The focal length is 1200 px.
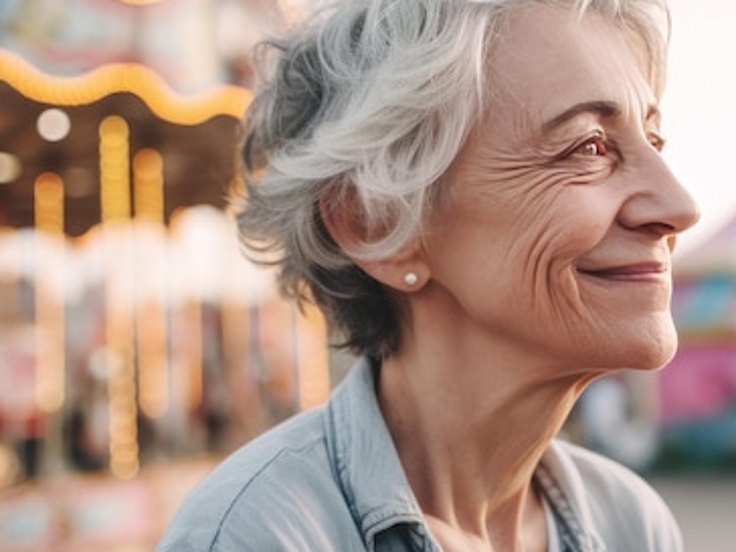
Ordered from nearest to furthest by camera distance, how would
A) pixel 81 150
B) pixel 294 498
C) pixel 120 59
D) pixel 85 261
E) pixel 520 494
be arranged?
pixel 294 498 < pixel 520 494 < pixel 120 59 < pixel 81 150 < pixel 85 261

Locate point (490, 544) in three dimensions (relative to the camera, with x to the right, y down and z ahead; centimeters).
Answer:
(15, 33, 146)

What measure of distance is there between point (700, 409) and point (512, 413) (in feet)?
54.6

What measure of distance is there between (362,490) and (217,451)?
32.3 feet

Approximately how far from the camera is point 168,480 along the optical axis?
922cm

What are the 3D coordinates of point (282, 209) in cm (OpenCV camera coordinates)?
(-11, -8, 151)

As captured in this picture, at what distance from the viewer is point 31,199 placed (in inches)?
496

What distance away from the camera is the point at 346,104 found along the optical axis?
1404mm

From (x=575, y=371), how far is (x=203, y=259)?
13.7 metres

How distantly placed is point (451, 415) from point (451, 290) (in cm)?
15

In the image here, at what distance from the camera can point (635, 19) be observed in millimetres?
1443

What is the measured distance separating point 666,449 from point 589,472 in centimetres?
1662

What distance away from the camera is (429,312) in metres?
1.45

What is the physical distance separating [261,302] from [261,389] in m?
1.80

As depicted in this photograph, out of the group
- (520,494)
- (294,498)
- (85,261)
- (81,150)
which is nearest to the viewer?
(294,498)

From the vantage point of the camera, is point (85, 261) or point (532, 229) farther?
point (85, 261)

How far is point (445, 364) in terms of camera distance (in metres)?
1.42

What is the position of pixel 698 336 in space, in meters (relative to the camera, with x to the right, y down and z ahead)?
(4.79, 0.88, 17.14)

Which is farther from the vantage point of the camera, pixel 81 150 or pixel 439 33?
pixel 81 150

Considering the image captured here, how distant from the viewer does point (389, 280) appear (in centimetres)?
143

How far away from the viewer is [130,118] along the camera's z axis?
30.9ft

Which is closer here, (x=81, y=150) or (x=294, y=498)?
(x=294, y=498)

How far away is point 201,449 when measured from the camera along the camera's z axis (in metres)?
12.7
